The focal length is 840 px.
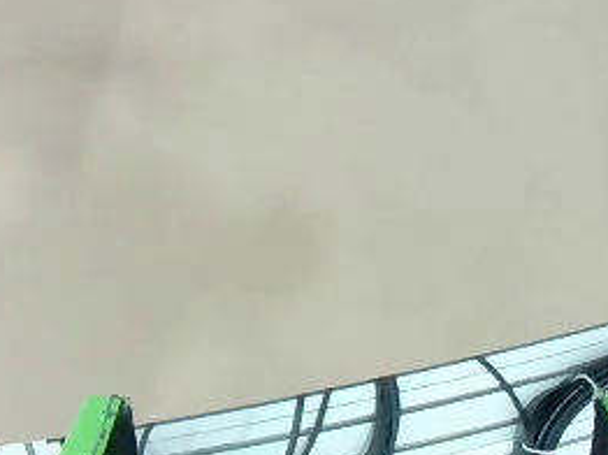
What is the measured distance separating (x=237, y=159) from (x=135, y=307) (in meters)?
0.09

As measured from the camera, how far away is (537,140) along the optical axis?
41.3 centimetres

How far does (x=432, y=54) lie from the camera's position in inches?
15.83

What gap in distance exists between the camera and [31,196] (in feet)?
1.34

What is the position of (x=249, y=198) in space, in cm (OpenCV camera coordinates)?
(-2.7, -1.4, 41.4)

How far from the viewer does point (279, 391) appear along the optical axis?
1.434 feet

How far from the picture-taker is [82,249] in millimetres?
416

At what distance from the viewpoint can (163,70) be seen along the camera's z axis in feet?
1.31

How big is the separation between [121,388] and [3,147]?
14.0 centimetres

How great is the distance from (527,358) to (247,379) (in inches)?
9.82

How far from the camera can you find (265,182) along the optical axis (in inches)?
16.24

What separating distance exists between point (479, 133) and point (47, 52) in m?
0.22

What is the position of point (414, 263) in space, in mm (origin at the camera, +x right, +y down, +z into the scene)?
(56, 19, 425)

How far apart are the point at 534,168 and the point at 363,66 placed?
0.10m

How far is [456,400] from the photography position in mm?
599

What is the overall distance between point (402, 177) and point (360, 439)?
0.852 feet

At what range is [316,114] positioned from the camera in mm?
406

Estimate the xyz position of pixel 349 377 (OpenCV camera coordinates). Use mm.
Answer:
(23, 79, 436)
